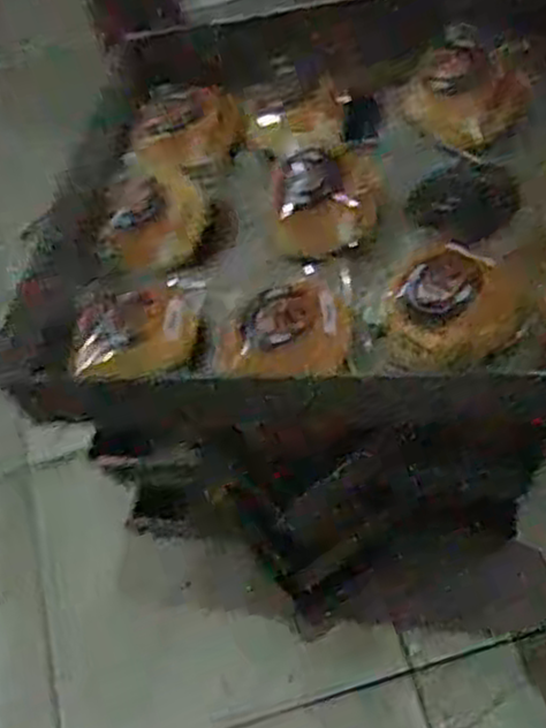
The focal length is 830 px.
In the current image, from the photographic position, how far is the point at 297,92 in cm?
78.4

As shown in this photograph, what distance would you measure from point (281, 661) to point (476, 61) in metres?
0.668

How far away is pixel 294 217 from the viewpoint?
698 millimetres

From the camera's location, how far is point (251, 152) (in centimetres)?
76.5

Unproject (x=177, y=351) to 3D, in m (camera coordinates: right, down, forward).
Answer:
(-0.072, -0.009, 0.648)

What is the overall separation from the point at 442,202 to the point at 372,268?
89mm

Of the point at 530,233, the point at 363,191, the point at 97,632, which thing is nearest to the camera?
the point at 530,233

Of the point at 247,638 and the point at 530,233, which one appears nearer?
the point at 530,233

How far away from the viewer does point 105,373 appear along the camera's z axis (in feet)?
2.050

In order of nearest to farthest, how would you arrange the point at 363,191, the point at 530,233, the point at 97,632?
the point at 530,233 < the point at 363,191 < the point at 97,632

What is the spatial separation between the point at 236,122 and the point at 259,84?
0.153 ft

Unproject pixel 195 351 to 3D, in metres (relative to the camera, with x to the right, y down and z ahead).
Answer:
(-0.060, -0.009, 0.655)

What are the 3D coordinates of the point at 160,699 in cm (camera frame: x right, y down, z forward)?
(-13.0, 38.7, 94.4)

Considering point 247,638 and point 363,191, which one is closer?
point 363,191

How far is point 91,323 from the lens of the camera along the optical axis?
2.172 ft

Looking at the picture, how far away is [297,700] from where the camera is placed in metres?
0.936

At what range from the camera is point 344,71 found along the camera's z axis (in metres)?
0.772

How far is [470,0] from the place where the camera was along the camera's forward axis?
0.729 metres

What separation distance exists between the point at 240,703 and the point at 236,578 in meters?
0.143

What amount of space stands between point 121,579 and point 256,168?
0.502 m

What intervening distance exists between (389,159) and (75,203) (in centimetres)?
26.9

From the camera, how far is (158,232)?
2.365 ft

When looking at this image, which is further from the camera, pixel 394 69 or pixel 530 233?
pixel 394 69
